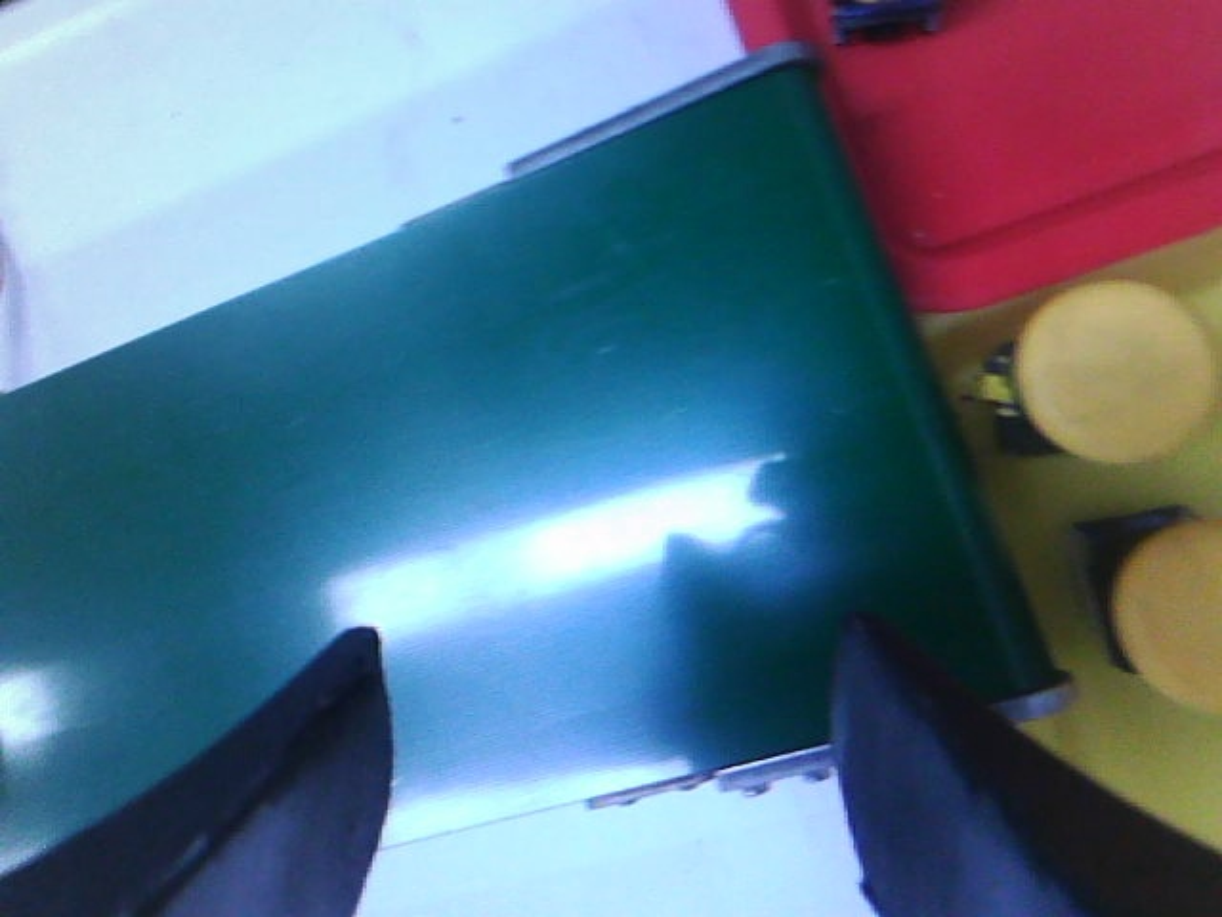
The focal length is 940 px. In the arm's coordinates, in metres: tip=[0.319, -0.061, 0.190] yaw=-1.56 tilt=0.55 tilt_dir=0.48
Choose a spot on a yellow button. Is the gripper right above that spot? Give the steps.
Yellow button: pixel (1114, 362)
Spot straight below the gripper: (748, 628)
Offset right in the image ≈ 0.077 m
Offset up in the image ≈ 0.055 m
Image right, in the arm's axes = (cos(yaw), sin(yaw)) = (cos(-1.56), sin(-1.56)) = (0.011, -1.000)
Image up, in the arm's axes = (-sin(yaw), cos(yaw)) = (1.000, 0.011)
Move = offset right × image right + offset up × image up = 0.077 × (0.011, -1.000) + 0.055 × (1.000, 0.011) = (0.056, -0.076) m
Goal = tip + move = (0.319, -0.061) + (0.056, -0.076) = (0.375, -0.137) m
Length of the move = √(0.056² + (-0.076)²) = 0.094 m
Lined up (within 0.02 m)? 0.094 ≥ 0.02, so no
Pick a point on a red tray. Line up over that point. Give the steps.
Red tray: pixel (1037, 142)
Spot straight below the gripper: (748, 628)
Offset right in the image ≈ 0.077 m
Offset up in the image ≈ 0.132 m
Image right, in the arm's axes = (cos(yaw), sin(yaw)) = (cos(-1.56), sin(-1.56)) = (0.011, -1.000)
Image up, in the arm's axes = (-sin(yaw), cos(yaw)) = (1.000, 0.011)
Move = offset right × image right + offset up × image up = 0.077 × (0.011, -1.000) + 0.132 × (1.000, 0.011) = (0.133, -0.076) m
Goal = tip + move = (0.319, -0.061) + (0.133, -0.076) = (0.452, -0.137) m
Length of the move = √(0.133² + (-0.076)²) = 0.153 m
Already lined up (within 0.02 m)? 0.153 ≥ 0.02, so no
